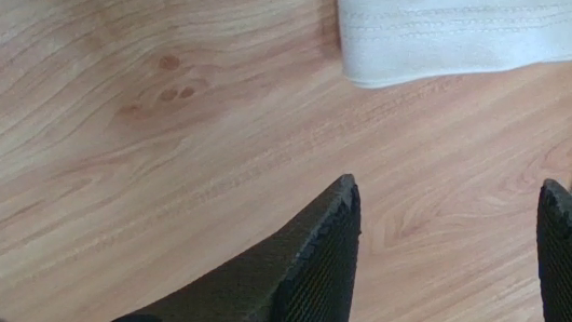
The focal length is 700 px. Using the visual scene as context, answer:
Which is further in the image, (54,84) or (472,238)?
(472,238)

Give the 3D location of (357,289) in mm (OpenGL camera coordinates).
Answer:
(30, -52, -289)

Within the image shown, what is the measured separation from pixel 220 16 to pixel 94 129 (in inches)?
1.97

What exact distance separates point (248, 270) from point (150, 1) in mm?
124

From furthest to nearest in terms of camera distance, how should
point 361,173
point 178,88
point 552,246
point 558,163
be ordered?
point 558,163
point 361,173
point 178,88
point 552,246

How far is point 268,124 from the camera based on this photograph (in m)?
0.234

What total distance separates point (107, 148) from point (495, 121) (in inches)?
5.27

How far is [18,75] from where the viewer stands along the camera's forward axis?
0.684 feet

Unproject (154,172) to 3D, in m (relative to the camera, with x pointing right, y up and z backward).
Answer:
(-0.039, -0.003, -0.236)

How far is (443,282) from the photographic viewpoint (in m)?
0.301

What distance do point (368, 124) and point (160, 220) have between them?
2.96 inches

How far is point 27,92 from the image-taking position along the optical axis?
0.696ft

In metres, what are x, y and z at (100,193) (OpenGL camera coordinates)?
(-0.055, -0.010, -0.236)

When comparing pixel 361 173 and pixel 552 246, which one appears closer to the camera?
pixel 552 246

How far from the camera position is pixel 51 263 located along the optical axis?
248 millimetres

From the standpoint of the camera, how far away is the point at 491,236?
11.47 inches

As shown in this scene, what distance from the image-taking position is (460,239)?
0.289 meters

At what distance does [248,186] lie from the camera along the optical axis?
248 mm

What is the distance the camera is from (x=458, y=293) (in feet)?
1.009

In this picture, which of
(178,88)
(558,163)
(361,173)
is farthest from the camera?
(558,163)

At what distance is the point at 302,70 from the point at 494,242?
0.126 metres

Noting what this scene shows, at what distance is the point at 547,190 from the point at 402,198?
135 millimetres
